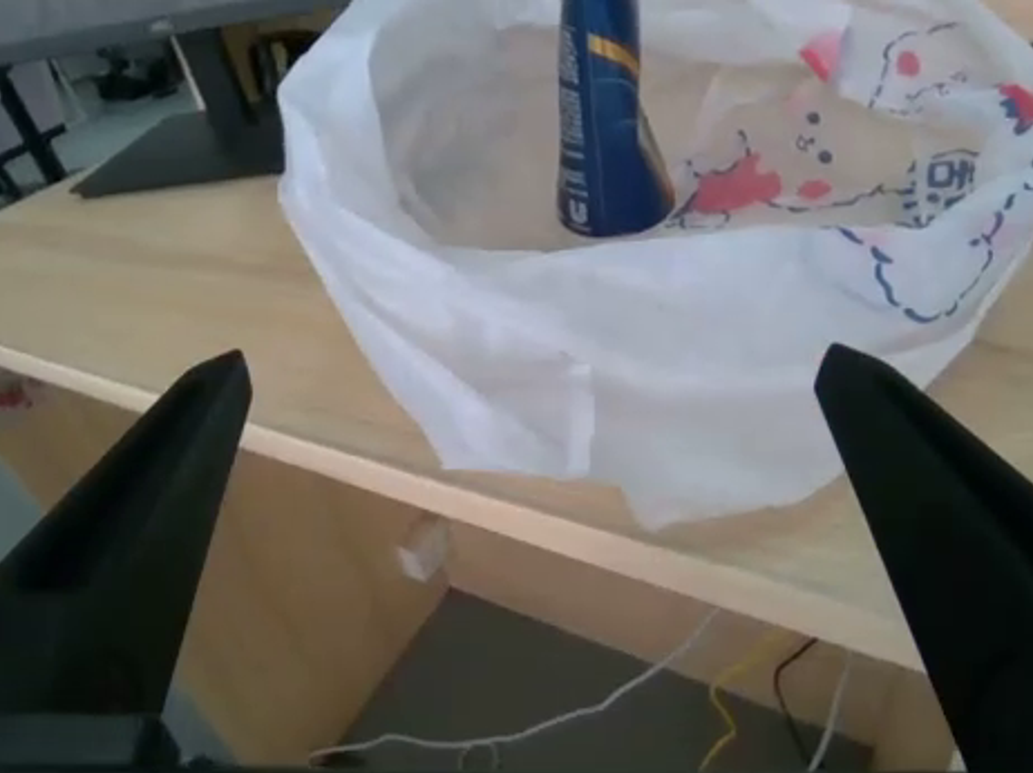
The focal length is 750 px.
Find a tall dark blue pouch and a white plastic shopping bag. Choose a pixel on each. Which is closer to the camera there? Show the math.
Tall dark blue pouch: at (604, 112), depth ≈ 30.3 cm
White plastic shopping bag: at (669, 383), depth ≈ 23.3 cm
Compare the depths: 23.3 < 30.3
Closer: white plastic shopping bag
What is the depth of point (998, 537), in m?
0.082
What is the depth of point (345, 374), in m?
0.348
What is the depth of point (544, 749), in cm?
111.7
